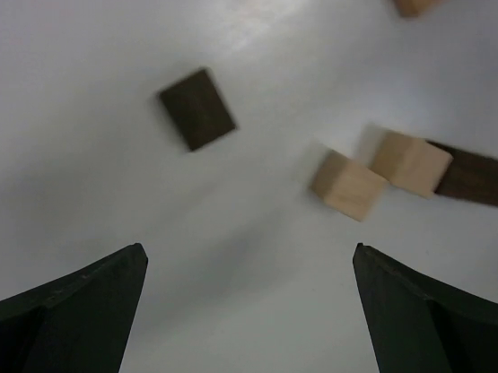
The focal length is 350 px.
Would an arrow drawn from the gripper pointing away from the light tan wood cube seen at column 348, row 187 aim to the right or left?
1) right
2) left
Answer: 2
Suppose the light tan wood cube seen at column 348, row 187 stays put and the small dark brown block seen at column 193, row 102 gets nudged toward it. Seen from the camera, does the small dark brown block seen at column 193, row 102 slide right or left?
1) right
2) left
Answer: 1
